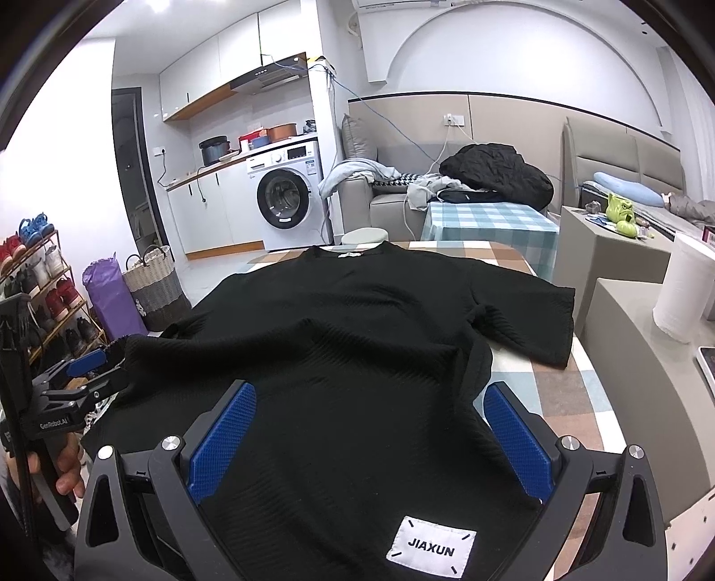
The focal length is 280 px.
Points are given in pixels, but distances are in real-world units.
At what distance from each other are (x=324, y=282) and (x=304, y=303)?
77 millimetres

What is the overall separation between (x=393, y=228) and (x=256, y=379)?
5.432 feet

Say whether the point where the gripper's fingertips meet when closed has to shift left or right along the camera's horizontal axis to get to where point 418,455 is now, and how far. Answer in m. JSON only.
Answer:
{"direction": "right", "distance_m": 0.044}

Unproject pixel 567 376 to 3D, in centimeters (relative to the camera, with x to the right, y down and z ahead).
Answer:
(23.2, 7.9, 24.5)

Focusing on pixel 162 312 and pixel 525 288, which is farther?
pixel 162 312

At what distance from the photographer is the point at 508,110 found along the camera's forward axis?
1.88 m

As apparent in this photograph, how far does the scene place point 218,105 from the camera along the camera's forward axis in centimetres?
212.3

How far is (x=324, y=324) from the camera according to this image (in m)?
0.34

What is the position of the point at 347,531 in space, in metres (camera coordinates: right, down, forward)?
(-0.015, 0.172, 0.157)

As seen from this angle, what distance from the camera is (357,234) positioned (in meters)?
1.75

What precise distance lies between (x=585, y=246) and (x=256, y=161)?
7.671ft

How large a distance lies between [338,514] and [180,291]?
1.77 metres

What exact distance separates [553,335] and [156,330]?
198.3 centimetres

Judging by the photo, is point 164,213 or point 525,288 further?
point 164,213

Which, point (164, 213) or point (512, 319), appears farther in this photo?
point (164, 213)

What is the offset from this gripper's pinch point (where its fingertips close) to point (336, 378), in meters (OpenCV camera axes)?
(-0.037, 0.044, 0.173)

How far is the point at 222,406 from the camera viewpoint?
0.09 metres

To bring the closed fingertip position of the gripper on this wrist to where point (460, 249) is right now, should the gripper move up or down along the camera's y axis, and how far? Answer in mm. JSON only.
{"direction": "up", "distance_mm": 174}

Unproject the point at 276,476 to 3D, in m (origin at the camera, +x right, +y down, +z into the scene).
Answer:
(-0.083, 0.154, 0.204)

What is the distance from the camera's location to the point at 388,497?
0.595ft

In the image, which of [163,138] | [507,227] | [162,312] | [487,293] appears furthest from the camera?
[163,138]

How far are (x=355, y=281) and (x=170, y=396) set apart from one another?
373mm

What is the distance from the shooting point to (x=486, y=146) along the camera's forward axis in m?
1.64

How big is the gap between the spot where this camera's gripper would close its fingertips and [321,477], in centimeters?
14.1

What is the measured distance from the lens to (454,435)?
0.22 meters

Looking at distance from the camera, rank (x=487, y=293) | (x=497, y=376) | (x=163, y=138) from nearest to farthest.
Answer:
(x=497, y=376)
(x=487, y=293)
(x=163, y=138)

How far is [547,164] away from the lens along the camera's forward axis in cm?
203.2
